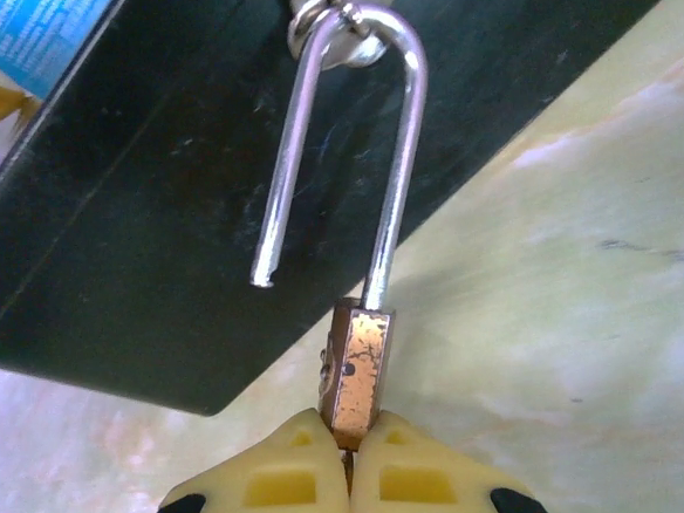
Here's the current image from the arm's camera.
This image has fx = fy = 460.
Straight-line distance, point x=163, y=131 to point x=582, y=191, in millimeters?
around 87 mm
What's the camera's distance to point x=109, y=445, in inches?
around 7.4 in
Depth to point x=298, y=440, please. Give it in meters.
around 0.080 m
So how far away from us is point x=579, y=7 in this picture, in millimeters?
around 102 mm
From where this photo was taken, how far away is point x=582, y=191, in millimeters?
around 99 mm
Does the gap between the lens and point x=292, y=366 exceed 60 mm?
yep
